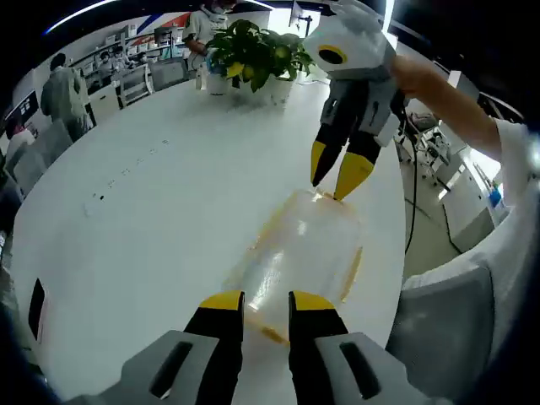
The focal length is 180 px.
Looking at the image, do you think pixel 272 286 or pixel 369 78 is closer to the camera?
pixel 369 78

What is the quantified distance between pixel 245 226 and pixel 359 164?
0.185 metres

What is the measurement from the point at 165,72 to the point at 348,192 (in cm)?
279.7

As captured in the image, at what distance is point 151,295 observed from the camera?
0.602ft

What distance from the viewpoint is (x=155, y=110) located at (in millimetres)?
534

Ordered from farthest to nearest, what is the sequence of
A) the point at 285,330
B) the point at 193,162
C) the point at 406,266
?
the point at 406,266, the point at 193,162, the point at 285,330

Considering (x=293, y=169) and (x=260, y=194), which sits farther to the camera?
(x=293, y=169)

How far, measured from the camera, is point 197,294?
199 millimetres

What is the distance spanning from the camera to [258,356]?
6.27 inches

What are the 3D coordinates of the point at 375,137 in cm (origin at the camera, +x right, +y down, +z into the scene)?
(9.3, -6.2, 12.6)

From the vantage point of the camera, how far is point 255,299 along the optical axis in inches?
7.94

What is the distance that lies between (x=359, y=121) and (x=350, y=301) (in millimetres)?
231

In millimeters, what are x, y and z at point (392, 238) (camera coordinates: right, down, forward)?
(244, 58, 283)

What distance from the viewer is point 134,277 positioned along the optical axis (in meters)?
0.193

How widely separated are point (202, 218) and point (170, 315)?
0.514 feet

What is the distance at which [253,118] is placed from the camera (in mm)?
495

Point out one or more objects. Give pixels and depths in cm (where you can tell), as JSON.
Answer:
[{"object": "dark phone", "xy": [36, 308]}, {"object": "grey chair", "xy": [439, 329]}, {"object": "white sleeve", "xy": [516, 168]}, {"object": "potted plant", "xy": [254, 51]}, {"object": "clear plastic container", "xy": [305, 251]}, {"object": "white round table", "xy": [152, 210], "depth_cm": 26.5}]

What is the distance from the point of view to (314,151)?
7.42 inches
